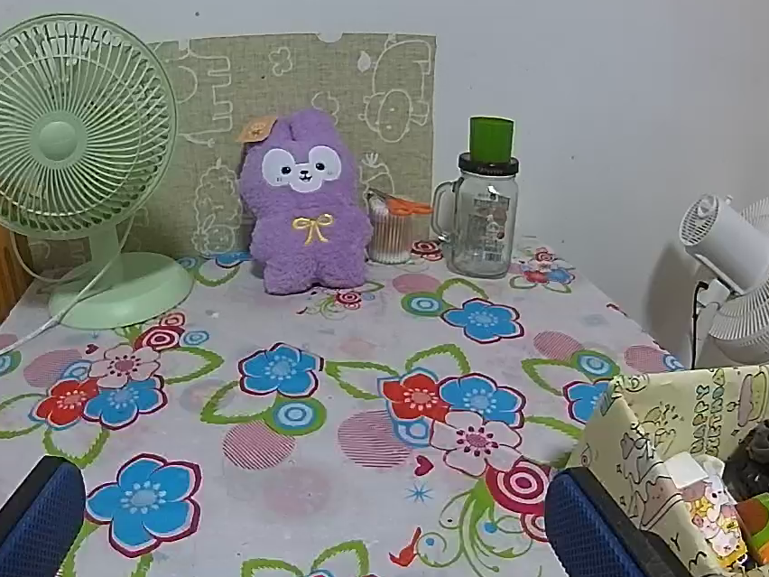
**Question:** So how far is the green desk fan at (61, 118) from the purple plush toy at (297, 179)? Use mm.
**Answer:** 272

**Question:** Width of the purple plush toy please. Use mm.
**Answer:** 120

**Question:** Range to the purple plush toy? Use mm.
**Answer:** 608

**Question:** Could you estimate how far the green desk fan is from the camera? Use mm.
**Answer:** 423

